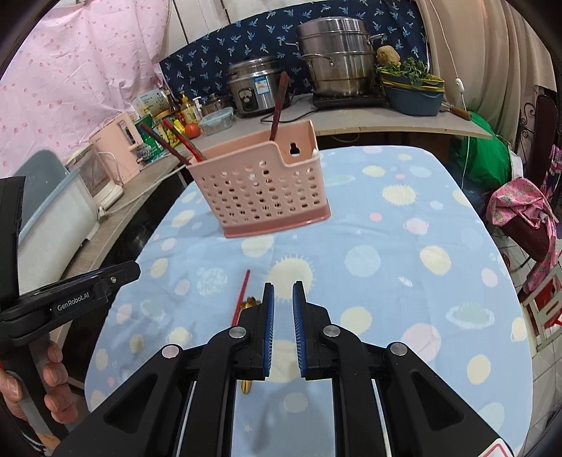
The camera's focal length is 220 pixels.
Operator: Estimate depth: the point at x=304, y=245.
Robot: 31.4 cm
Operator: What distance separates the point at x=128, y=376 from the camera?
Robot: 21.5 cm
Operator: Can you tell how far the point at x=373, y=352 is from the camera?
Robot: 7.0 cm
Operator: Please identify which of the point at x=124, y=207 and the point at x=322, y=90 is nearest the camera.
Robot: The point at x=124, y=207
